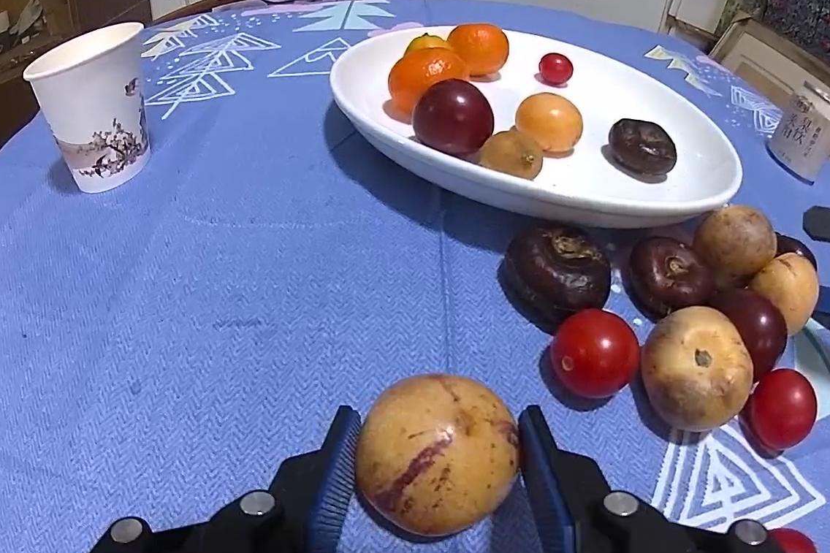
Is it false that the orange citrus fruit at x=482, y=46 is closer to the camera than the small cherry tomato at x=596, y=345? yes
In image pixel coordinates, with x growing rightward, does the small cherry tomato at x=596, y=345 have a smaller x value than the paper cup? no
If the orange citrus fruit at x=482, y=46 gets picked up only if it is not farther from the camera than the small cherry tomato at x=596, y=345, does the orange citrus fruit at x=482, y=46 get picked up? no
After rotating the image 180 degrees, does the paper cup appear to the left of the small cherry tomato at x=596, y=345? no
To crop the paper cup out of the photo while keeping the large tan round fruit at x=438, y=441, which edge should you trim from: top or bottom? top
